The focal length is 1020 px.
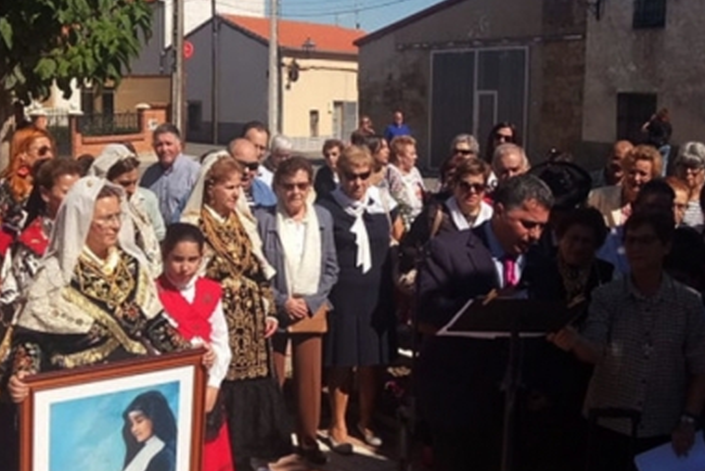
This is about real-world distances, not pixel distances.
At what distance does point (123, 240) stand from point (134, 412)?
2.61 feet

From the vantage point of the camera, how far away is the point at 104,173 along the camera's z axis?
582cm

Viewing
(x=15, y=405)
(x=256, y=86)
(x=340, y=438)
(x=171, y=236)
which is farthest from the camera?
(x=256, y=86)

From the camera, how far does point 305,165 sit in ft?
18.7

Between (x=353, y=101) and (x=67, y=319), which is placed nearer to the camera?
(x=67, y=319)

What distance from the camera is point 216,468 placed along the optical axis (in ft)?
16.4

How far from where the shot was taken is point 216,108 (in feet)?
147

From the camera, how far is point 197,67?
49351 millimetres

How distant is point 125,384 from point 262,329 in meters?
1.62

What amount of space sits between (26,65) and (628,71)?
17.4m

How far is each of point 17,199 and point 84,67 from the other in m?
2.70

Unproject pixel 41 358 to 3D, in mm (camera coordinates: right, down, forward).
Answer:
(-1226, 487, 3974)

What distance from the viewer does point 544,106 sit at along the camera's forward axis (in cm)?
2559

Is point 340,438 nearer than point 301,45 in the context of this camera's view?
Yes

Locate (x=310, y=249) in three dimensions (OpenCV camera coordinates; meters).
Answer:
(-0.24, 0.08, 5.79)

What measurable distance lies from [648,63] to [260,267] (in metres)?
19.1

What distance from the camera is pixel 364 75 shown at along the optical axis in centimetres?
3032

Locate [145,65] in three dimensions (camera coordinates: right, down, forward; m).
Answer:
(-10.89, -8.94, 53.06)

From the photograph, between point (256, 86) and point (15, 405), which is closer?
point (15, 405)

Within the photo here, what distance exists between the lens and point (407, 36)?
2887 cm

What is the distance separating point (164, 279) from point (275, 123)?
3743 cm

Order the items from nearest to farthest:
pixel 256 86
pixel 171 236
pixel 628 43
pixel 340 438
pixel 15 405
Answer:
pixel 15 405 < pixel 171 236 < pixel 340 438 < pixel 628 43 < pixel 256 86

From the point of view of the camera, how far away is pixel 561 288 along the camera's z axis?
4583 millimetres
